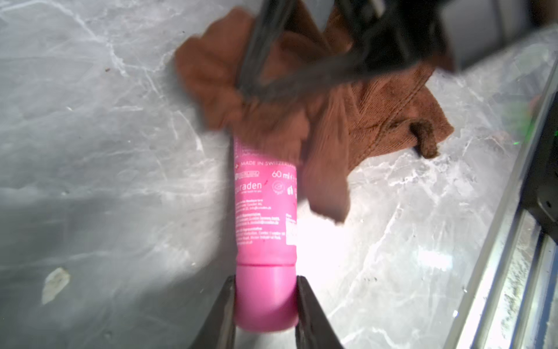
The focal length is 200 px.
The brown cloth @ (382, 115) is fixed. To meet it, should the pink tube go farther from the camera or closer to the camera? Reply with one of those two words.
farther
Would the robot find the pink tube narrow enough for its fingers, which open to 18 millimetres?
no
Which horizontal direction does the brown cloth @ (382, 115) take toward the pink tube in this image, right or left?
left
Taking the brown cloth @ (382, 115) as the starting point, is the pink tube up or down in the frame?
down
